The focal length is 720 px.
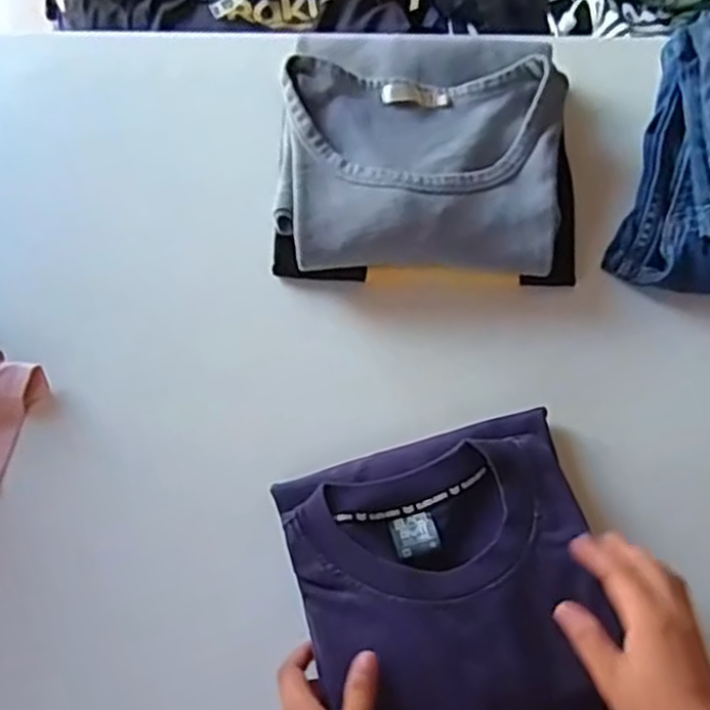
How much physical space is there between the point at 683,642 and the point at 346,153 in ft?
1.456

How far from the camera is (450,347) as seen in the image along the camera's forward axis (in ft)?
2.263

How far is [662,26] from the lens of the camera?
0.913 m

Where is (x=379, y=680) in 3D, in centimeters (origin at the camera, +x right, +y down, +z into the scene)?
(1.8, 22.7, 46.7)

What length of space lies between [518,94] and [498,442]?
304 millimetres

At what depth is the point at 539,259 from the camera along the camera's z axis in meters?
0.600

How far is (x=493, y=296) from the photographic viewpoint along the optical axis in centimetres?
64.5

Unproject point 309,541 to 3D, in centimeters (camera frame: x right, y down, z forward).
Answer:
(-3.2, 14.1, 51.9)

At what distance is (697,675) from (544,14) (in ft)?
2.675

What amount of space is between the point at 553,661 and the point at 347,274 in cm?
35.0

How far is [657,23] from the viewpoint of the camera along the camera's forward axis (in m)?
0.918

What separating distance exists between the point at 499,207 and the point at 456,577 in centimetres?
29.9

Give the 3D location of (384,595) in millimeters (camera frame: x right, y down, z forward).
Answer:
(22, 174, 491)

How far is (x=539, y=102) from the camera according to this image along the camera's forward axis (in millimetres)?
636

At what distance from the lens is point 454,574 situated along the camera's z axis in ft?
1.620

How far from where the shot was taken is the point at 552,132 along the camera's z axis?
2.098 feet

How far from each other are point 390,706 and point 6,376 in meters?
0.401

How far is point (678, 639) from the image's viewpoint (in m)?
0.408
